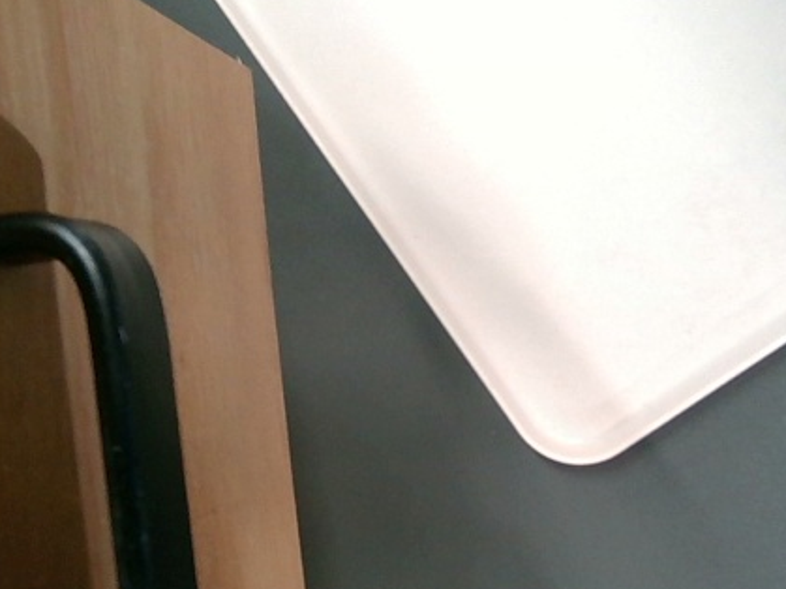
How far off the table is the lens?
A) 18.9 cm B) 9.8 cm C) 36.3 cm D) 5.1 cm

C

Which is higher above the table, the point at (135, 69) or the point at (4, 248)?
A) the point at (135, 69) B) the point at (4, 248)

B

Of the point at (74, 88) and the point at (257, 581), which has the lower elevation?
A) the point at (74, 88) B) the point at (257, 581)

B

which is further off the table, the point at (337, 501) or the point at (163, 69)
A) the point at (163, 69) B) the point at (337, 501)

A

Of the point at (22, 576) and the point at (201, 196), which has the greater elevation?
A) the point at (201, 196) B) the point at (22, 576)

B

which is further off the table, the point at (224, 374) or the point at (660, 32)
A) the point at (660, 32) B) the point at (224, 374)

B

